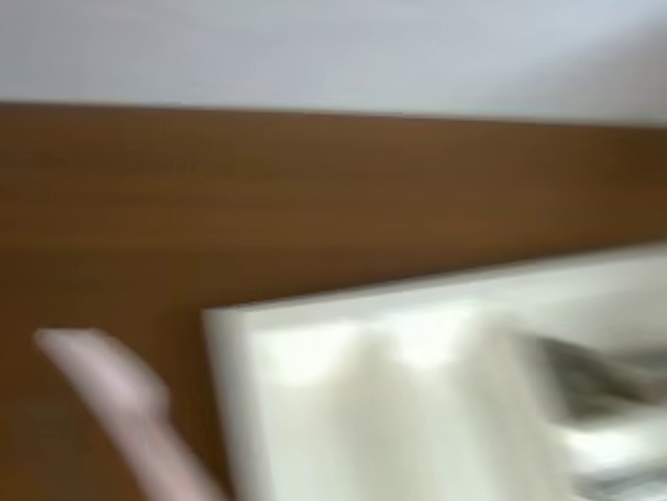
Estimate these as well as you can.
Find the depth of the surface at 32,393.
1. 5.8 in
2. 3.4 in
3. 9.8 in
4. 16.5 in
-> 4
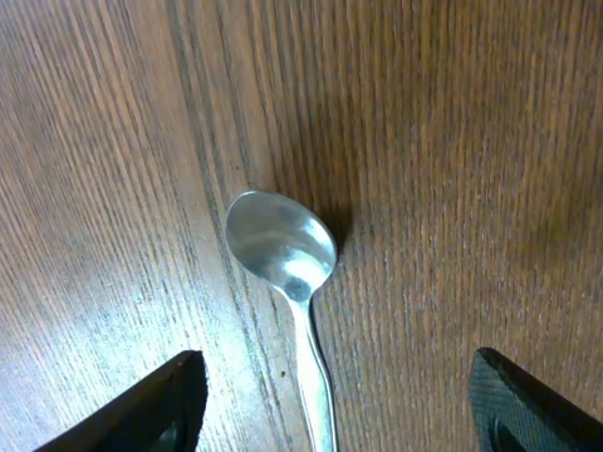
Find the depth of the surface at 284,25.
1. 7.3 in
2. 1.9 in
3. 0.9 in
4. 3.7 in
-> 4
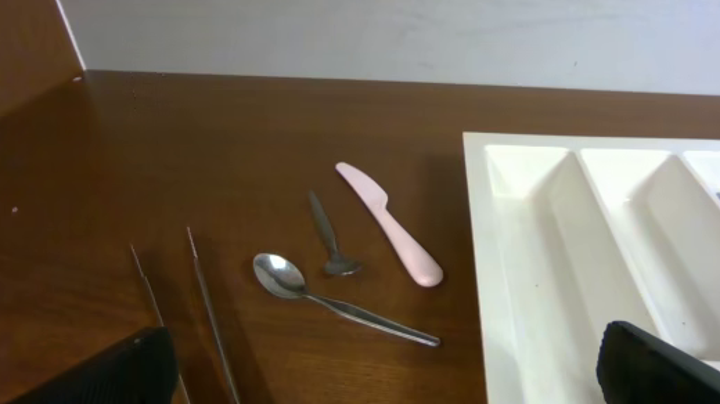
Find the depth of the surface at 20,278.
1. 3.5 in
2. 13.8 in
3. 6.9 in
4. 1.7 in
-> 2
